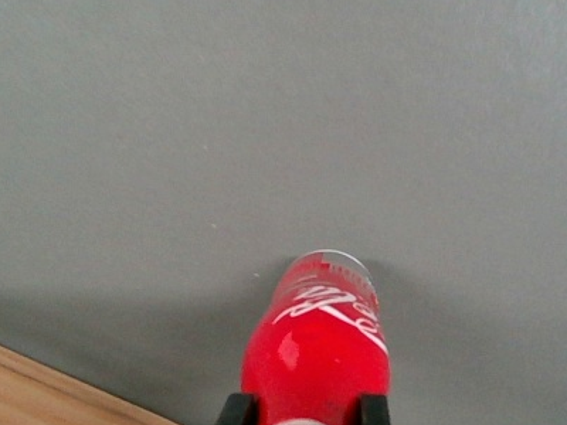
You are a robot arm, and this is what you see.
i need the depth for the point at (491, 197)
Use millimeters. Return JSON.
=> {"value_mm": 313}
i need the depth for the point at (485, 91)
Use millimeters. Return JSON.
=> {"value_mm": 306}
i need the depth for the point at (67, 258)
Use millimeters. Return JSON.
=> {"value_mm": 343}
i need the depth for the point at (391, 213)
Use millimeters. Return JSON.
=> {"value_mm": 320}
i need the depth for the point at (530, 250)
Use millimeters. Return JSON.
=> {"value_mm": 315}
